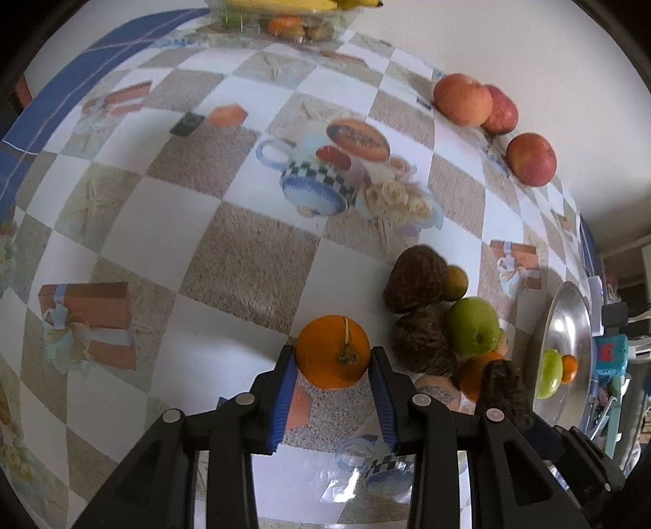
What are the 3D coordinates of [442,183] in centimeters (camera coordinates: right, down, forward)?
(9.6, -8.8, 18.6)

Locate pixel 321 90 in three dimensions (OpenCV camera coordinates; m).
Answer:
(-0.008, -0.173, 0.172)

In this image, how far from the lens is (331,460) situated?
12.3 centimetres

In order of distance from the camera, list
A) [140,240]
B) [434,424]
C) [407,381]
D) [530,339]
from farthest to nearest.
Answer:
1. [530,339]
2. [140,240]
3. [407,381]
4. [434,424]

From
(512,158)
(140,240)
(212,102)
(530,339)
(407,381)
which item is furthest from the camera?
(512,158)

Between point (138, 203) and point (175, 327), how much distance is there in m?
0.09

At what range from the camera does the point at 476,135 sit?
238 mm

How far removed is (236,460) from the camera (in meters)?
0.05

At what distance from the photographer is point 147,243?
4.63 inches

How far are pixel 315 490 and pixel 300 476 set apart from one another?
0.02 m

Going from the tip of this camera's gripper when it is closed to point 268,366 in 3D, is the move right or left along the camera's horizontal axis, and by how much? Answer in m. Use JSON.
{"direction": "left", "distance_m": 0.032}

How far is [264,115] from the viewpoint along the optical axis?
0.15 metres

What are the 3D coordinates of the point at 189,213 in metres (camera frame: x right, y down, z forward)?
(-0.084, -0.043, 0.129)

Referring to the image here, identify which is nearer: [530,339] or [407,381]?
[407,381]

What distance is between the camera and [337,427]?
0.424 feet

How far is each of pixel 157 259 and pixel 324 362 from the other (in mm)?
109

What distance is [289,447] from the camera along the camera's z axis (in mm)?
119

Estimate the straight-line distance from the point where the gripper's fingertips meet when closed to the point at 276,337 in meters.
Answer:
0.03

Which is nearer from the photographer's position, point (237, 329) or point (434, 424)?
point (434, 424)

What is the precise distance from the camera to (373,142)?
0.17 meters

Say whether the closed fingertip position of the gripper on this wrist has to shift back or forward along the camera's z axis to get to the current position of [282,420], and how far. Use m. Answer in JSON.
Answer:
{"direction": "back", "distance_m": 0.049}

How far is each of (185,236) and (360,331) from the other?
0.362ft

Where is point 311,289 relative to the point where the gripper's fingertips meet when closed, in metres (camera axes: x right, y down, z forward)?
(-0.010, -0.033, 0.011)

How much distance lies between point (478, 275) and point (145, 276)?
23.9cm

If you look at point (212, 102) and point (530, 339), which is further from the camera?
point (530, 339)

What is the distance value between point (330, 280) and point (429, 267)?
0.06 m

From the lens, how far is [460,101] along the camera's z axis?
189mm
